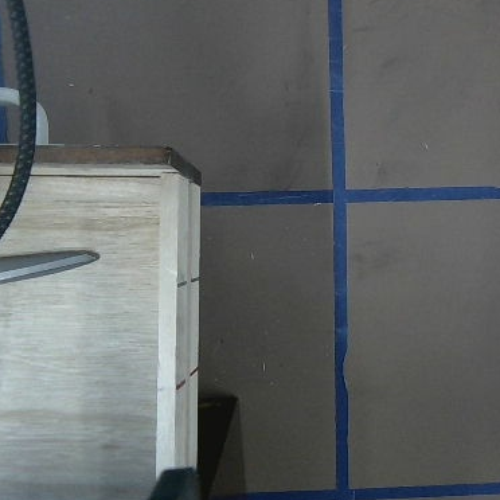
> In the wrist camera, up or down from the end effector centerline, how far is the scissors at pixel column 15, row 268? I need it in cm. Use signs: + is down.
-2.8
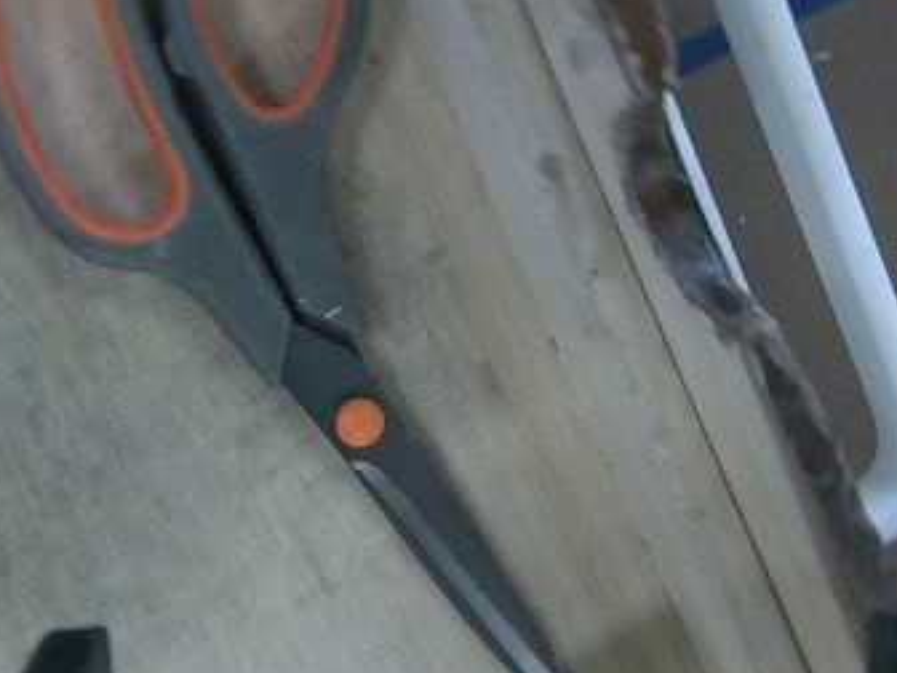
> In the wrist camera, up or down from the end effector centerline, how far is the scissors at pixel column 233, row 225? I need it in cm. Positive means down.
-4.4
